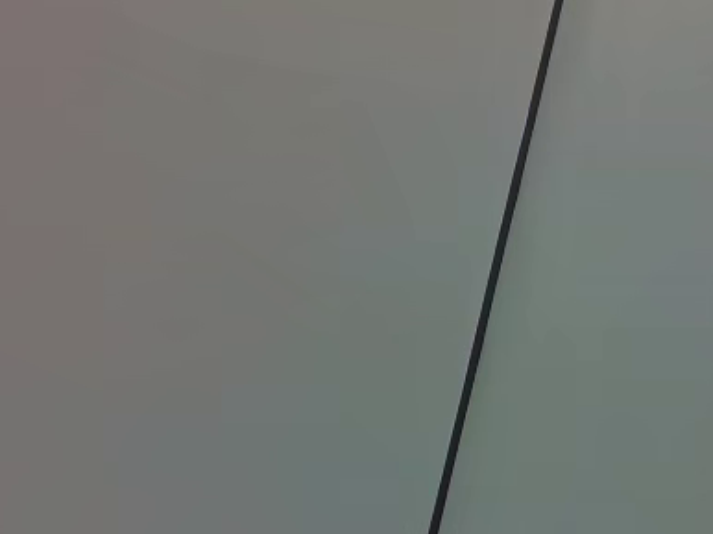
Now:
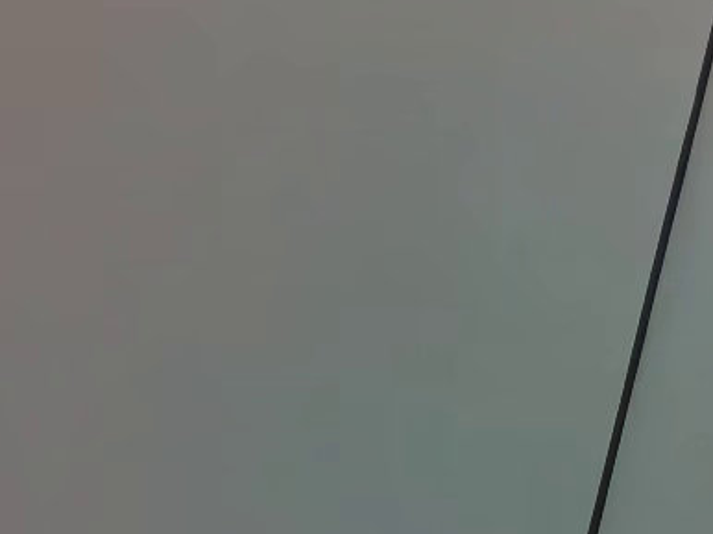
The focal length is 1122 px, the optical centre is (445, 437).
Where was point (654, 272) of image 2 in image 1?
[487, 293]
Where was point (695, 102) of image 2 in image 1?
[525, 130]
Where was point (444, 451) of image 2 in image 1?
[283, 467]
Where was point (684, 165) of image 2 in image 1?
[515, 190]
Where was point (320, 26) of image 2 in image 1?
[158, 46]
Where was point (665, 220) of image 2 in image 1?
[497, 243]
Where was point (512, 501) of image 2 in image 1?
[350, 515]
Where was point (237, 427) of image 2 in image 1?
[72, 446]
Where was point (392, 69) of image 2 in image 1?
[231, 90]
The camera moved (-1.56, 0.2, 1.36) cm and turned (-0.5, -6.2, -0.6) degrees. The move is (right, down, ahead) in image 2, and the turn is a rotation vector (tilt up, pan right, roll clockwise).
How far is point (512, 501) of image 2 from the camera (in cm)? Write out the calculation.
In image 1: (350, 515)
Lens distortion: small
Without the rotation = (350, 515) rotated by (0.5, 6.2, 0.6) degrees = (471, 505)
Parallax in x = 471 - 512 = -41 px
Pixels from centre = 471 - 445 = 26 px
Depth = (focal length * move right - pixels from centre * move ahead) / parallax = (1122 * (-1.56) - 26 * 1.36) / (-41) = (-1750.32 - 35.36) / (-41) = -1785.68 / (-41) = 43.6 cm
